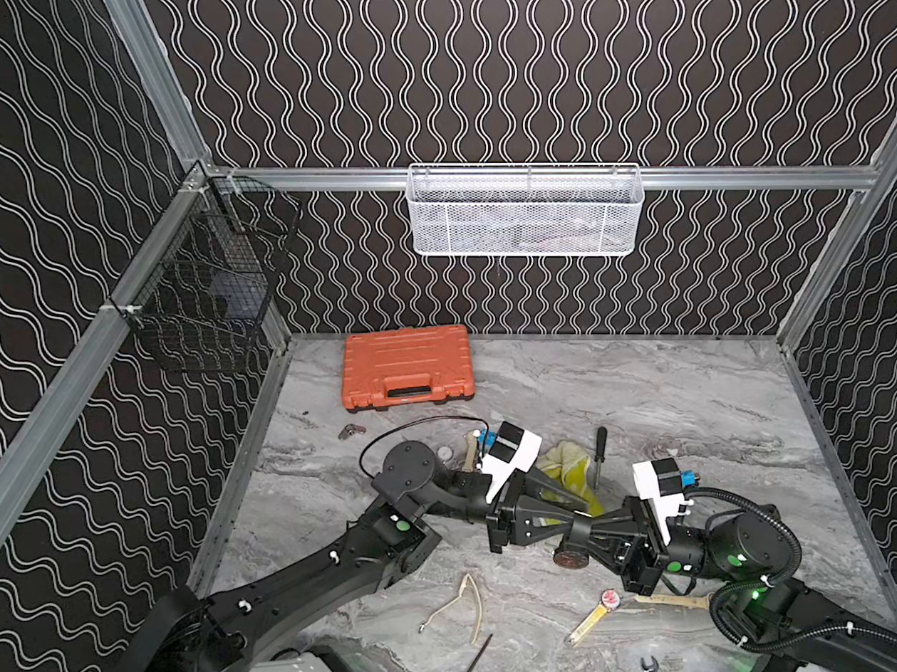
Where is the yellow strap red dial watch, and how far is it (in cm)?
(610, 599), 85.7 cm
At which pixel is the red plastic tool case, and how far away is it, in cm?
(432, 365), 112.7 cm
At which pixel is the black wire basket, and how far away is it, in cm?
(199, 296), 96.0 cm
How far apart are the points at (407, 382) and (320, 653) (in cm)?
55.6
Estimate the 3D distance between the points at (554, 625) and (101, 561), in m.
0.65
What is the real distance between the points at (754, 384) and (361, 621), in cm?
91.6
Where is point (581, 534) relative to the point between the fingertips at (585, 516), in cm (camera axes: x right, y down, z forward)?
-0.7, 1.5, -2.0
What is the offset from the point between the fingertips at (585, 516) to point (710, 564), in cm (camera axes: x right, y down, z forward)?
14.2, 5.4, 0.3
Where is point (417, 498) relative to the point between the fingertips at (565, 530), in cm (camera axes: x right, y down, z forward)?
-16.2, -4.4, -3.8
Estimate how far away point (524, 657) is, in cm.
81.1
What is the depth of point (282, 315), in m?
1.23
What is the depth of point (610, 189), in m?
0.94
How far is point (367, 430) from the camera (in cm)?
107.1
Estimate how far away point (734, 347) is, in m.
1.23
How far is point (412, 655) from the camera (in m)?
0.81
